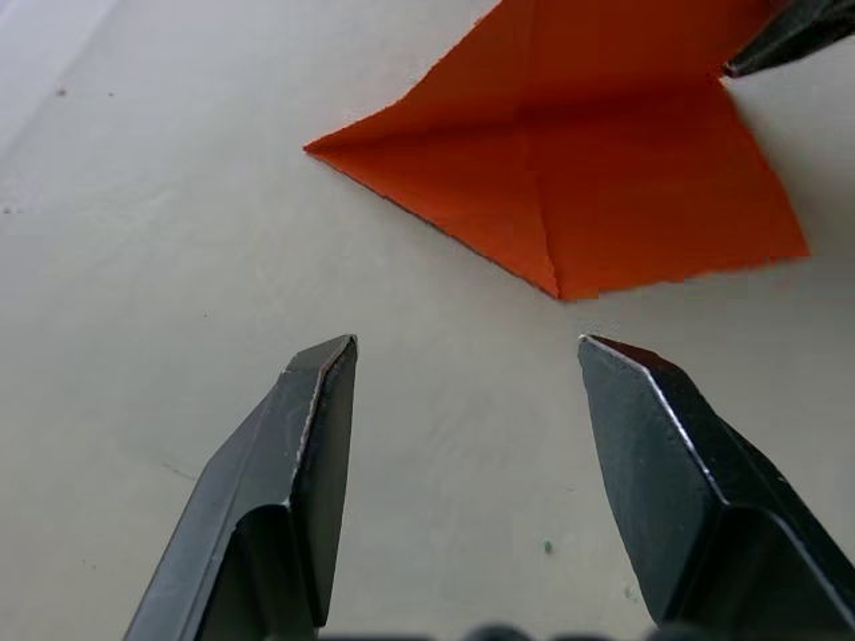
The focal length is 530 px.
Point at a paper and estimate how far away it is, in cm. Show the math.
Pixel: (539, 167)
Endpoints: (342, 171), (745, 127)
Size in pixels = √((745 - 342)² + (171 - 127)²) = 405 px
True size ≈ 14.5 cm
Distance from the camera = focal length · true size / size in pixels = 530 · 14.5 / 405 = 19.0 cm
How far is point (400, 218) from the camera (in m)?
0.187
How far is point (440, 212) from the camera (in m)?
0.186
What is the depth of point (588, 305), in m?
0.166
